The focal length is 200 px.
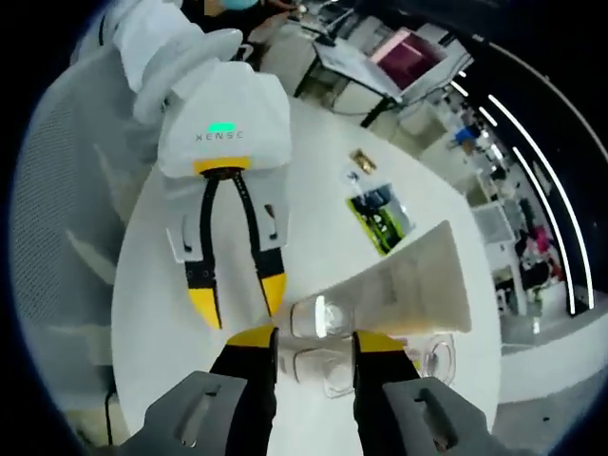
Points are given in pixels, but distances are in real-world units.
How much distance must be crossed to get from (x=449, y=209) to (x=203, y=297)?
0.758 meters

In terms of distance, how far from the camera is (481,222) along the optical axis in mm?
1271

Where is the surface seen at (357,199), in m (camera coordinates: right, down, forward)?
(0.074, -0.067, 0.356)

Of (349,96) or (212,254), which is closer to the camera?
(212,254)

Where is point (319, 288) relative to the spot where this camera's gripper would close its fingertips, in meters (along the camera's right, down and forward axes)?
(-0.008, 0.010, 0.123)

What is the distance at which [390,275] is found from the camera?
0.380ft

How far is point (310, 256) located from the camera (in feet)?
0.864

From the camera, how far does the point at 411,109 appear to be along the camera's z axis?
2.656 m

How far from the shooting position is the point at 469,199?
1910mm

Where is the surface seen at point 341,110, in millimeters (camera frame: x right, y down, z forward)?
(231, -1193, 1624)

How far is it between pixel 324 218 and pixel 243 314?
0.587 feet

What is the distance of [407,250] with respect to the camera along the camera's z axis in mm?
112

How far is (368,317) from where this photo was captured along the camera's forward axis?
122 mm

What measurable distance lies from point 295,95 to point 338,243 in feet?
5.429

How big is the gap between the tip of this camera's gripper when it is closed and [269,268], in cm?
6.4

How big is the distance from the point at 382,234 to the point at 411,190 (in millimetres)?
235

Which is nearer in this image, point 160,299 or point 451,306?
point 451,306

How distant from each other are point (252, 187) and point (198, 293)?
0.090m

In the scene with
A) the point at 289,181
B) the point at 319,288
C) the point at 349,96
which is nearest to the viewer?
the point at 319,288

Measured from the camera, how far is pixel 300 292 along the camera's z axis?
0.773ft

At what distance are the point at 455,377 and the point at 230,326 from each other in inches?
19.82

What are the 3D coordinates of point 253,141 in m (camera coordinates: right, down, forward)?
(-0.025, -0.037, 0.069)

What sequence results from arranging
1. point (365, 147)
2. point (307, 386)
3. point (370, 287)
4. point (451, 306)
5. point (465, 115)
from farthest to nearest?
point (465, 115)
point (365, 147)
point (307, 386)
point (370, 287)
point (451, 306)

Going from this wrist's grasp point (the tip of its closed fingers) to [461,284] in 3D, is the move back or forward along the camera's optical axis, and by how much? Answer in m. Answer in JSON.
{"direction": "back", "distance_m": 0.049}

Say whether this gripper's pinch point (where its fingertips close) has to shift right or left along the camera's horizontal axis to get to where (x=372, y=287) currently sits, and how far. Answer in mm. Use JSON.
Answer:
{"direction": "right", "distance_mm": 25}

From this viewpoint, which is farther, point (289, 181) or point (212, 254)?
point (289, 181)

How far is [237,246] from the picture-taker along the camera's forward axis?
22.2 centimetres
